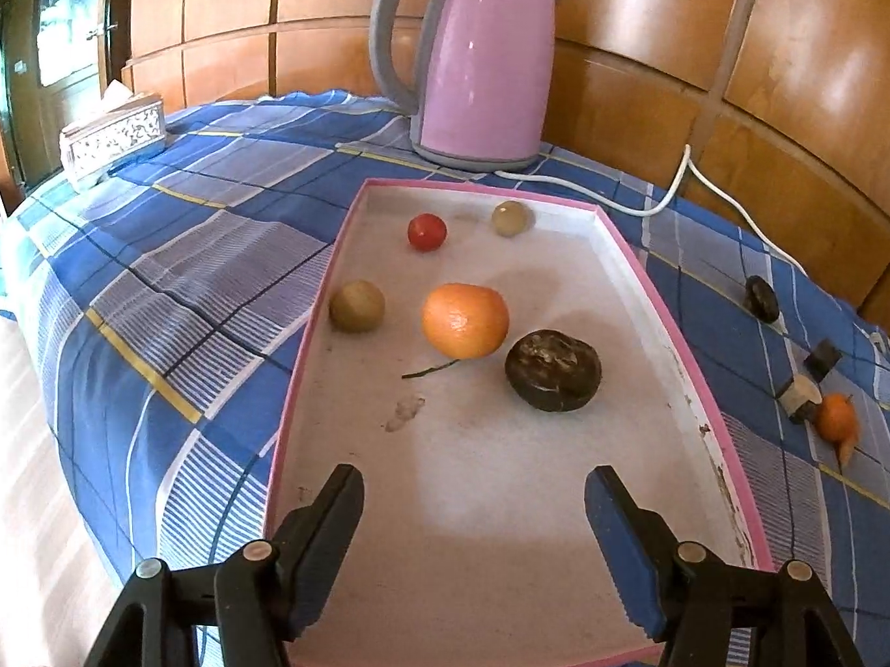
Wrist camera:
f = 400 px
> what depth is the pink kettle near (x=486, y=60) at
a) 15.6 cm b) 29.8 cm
b
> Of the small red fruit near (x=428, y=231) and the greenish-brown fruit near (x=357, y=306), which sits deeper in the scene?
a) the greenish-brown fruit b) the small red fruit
b
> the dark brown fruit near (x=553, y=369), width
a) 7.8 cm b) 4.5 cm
b
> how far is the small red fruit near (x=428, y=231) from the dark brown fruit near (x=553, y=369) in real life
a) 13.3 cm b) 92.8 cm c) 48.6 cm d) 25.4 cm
a
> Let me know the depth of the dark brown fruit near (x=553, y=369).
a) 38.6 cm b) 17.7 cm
b
